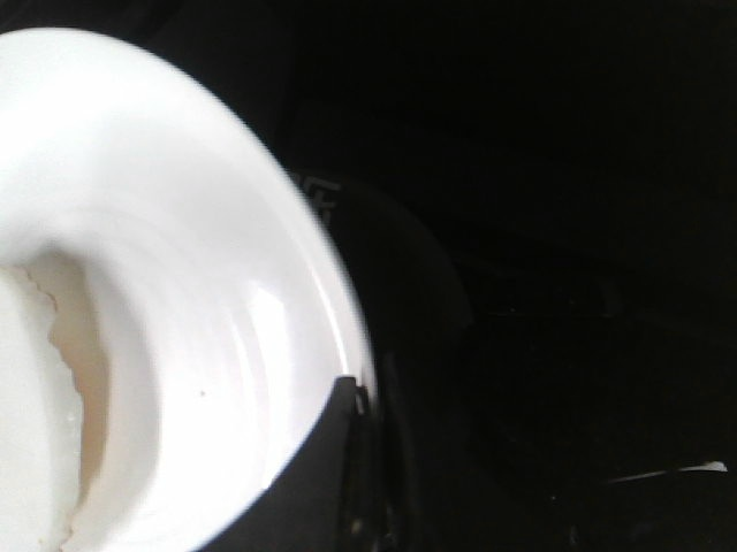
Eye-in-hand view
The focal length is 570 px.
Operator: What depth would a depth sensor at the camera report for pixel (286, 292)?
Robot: 13.0 cm
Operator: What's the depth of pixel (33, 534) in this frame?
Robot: 15.7 cm
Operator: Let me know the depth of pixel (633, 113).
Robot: 16.5 cm
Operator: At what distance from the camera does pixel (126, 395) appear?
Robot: 15.4 cm
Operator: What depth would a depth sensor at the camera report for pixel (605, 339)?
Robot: 16.3 cm
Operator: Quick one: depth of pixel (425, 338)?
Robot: 17.2 cm
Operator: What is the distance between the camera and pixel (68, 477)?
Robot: 15.6 cm
